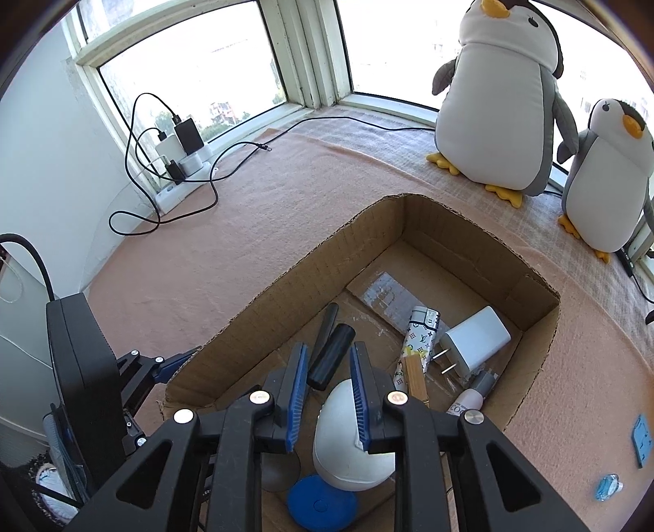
1. Identify the one closer to the camera: point (389, 289) or point (253, 185).
Point (389, 289), it seems.
2. What's the range from the camera to point (210, 109)?
Its depth is about 398 mm.
3. How far away from the viewer does point (314, 180) sit?
About 333 mm from the camera.
4. depth check: point (450, 318) beyond point (289, 170)?
no
5. How far is point (182, 236) from me, looking through this camera?
Estimated at 330 mm.
